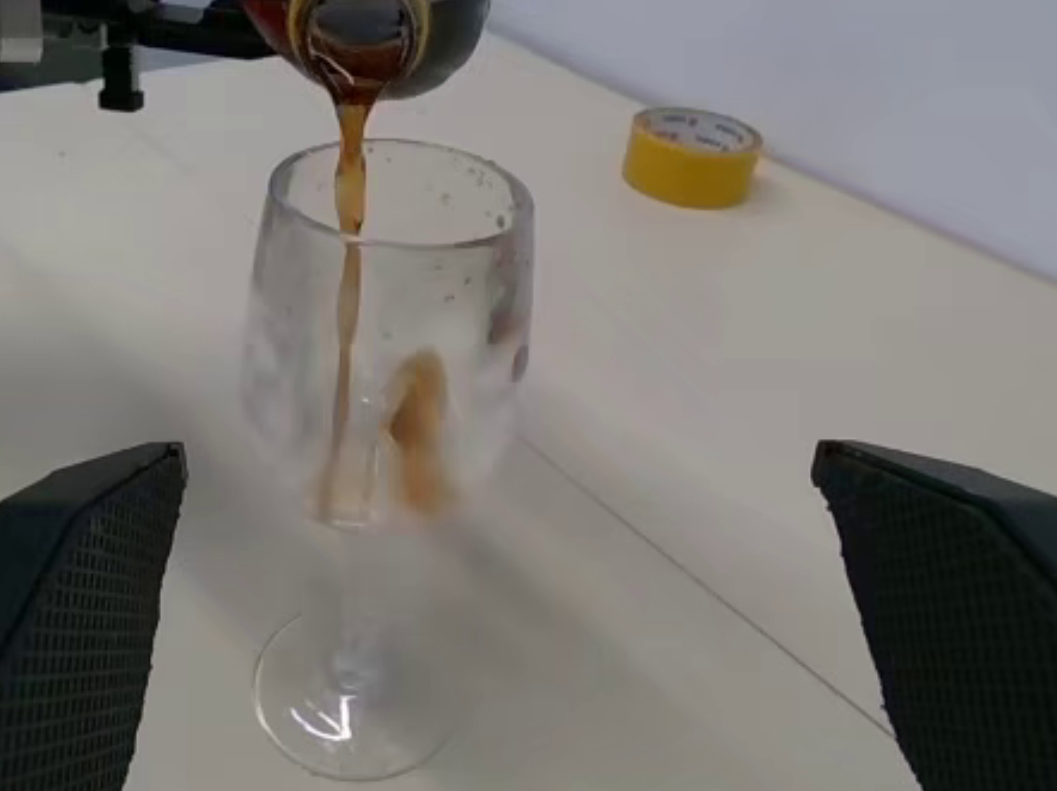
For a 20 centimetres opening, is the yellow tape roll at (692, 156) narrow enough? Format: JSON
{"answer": true}
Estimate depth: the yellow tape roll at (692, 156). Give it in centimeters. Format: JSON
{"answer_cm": 59.4}
